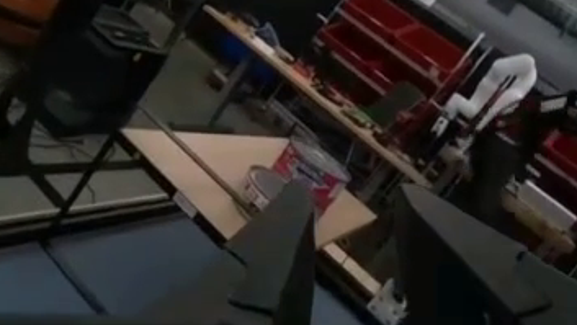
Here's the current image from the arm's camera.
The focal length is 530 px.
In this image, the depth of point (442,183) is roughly 278.5 centimeters.
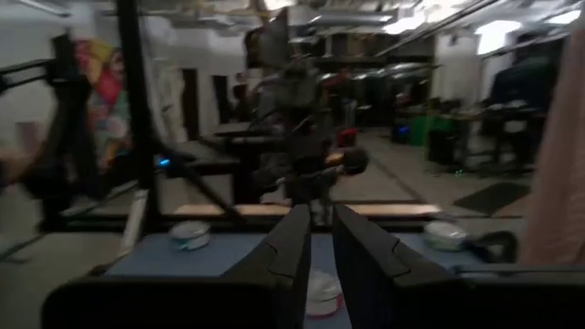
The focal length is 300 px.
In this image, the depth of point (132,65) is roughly 62.4 centimeters.
